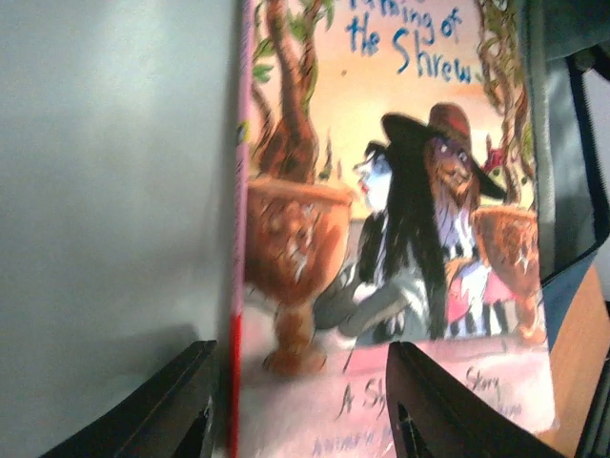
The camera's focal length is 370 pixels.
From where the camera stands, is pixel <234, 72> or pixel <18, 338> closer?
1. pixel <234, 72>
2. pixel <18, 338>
2
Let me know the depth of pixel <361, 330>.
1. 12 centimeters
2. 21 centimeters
1
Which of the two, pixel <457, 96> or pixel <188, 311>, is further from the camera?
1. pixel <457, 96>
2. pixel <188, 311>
1
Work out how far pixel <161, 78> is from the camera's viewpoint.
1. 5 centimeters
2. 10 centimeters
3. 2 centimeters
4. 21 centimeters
2
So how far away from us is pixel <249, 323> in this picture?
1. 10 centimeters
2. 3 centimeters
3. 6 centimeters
1
